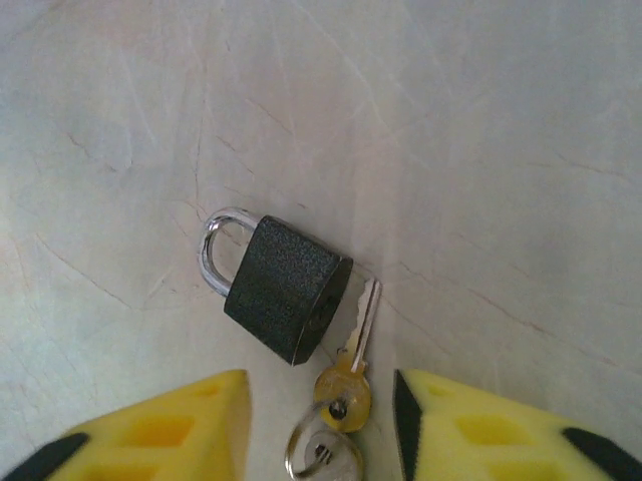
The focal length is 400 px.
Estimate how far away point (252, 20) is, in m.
0.13
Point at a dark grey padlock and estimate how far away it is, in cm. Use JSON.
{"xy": [284, 295], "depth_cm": 10.0}
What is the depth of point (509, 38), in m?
0.09
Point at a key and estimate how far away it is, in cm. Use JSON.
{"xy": [342, 383], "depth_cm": 10.1}
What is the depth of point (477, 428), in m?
0.07
